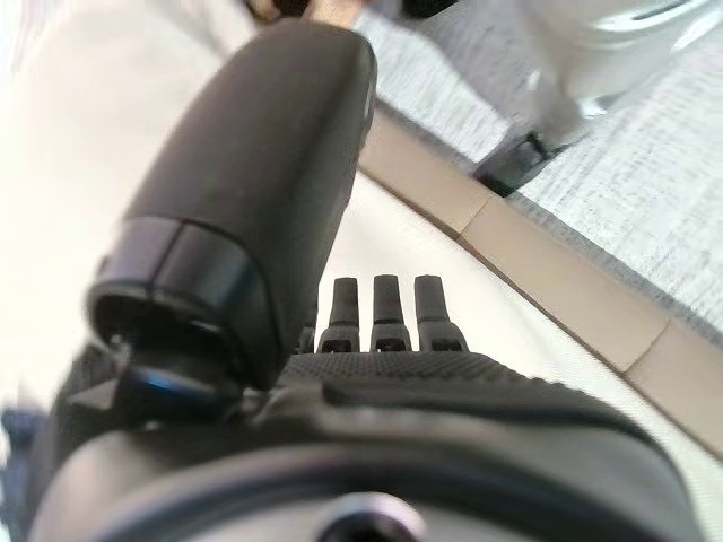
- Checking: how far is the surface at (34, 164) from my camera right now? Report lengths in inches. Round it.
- 15 in
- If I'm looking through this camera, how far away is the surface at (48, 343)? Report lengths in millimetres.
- 382 mm
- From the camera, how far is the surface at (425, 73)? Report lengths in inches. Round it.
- 25 in
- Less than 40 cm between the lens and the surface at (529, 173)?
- Nope
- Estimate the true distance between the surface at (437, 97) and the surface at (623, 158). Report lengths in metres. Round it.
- 0.32 m
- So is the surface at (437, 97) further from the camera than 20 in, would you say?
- Yep
